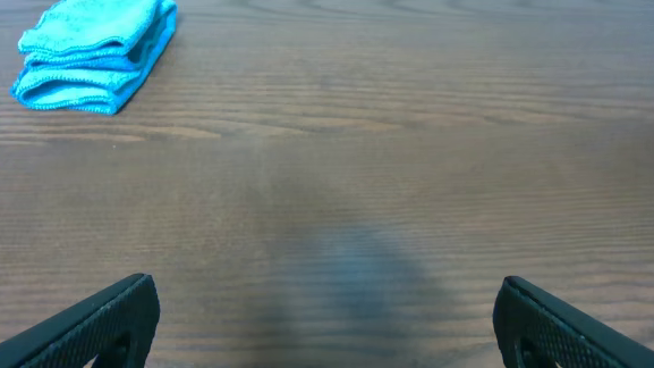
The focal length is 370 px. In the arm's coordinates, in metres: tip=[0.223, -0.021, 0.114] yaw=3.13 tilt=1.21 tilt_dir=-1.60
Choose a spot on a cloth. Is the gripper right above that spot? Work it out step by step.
Cloth: pixel (95, 43)
Spot straight below the gripper: below the image
Error right in the image ≈ -0.192 m
Error up in the image ≈ 0.244 m
Image right, in the arm's axes = (cos(yaw), sin(yaw)) = (cos(3.13), sin(3.13)) = (-1.000, 0.012)
Image up, in the arm's axes = (-sin(yaw), cos(yaw)) = (-0.012, -1.000)
Move = error right * image right + error up * image up = -0.192 * (-1.000, 0.012) + 0.244 * (-0.012, -1.000) = (0.189, -0.246) m
Goal = tip + move = (0.223, -0.021) + (0.189, -0.246) = (0.412, -0.267) m
Length of the move = sqrt(0.189^2 + (-0.246)^2) = 0.310 m
Lined up (within 0.02 m)? 0.310 >= 0.02, so no
